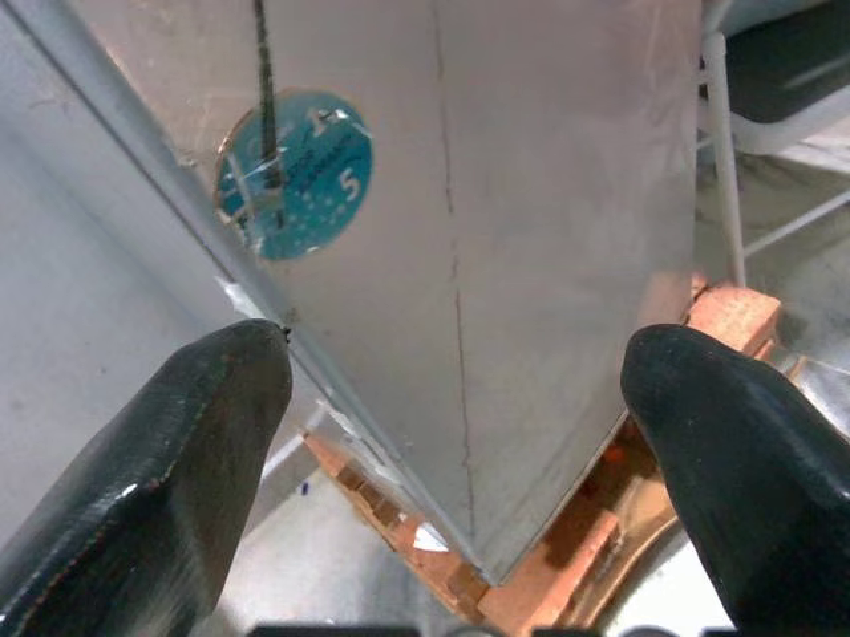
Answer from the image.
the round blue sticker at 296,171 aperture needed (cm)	7.2
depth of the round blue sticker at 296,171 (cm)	22.3
